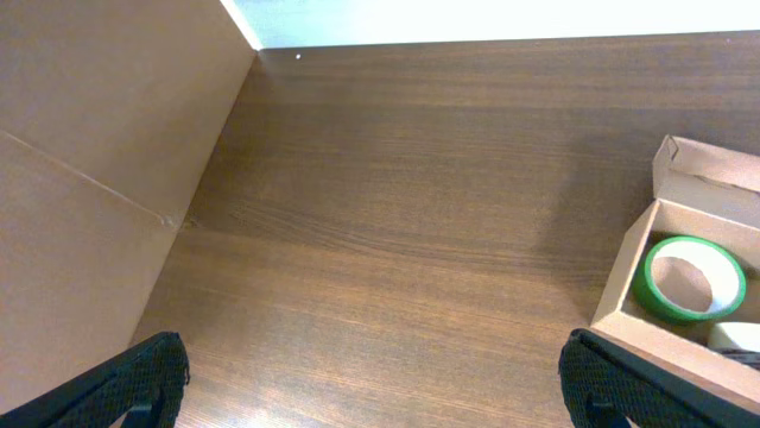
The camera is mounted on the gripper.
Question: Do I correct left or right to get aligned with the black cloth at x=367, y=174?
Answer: Not found

